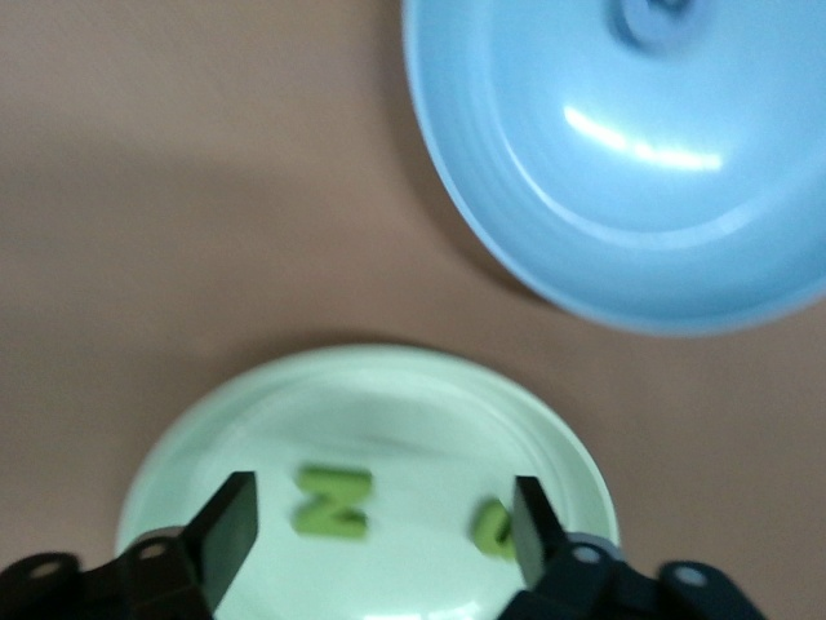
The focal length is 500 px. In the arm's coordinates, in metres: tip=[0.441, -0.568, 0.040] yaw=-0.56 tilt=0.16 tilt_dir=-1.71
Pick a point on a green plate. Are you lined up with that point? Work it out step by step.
Green plate: at (414, 438)
Spot straight below the gripper: (385, 447)
Gap right in the picture ≈ 0.012 m
Gap up in the picture ≈ 0.004 m
Picture right, in the arm's axes = (cos(yaw), sin(yaw)) = (cos(-0.56), sin(-0.56)) = (0.847, -0.531)
Picture up, in the arm's axes = (-sin(yaw), cos(yaw)) = (0.531, 0.847)
Move = gap right * picture right + gap up * picture up = 0.012 * (0.847, -0.531) + 0.004 * (0.531, 0.847) = (0.012, -0.003) m
Target = tip + move = (0.441, -0.568) + (0.012, -0.003) = (0.453, -0.571) m
Length of the move = sqrt(0.012^2 + (-0.003)^2) = 0.012 m
Lined up (within 0.02 m)? 0.012 < 0.02, so yes
